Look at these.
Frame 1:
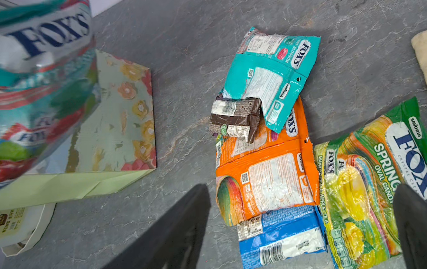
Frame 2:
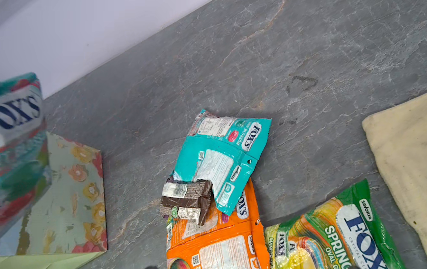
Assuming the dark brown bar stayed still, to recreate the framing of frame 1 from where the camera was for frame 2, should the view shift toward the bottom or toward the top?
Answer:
toward the bottom
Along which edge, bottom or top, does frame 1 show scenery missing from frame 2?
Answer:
bottom
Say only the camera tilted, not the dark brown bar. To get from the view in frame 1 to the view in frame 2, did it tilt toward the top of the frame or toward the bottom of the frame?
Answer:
toward the top of the frame
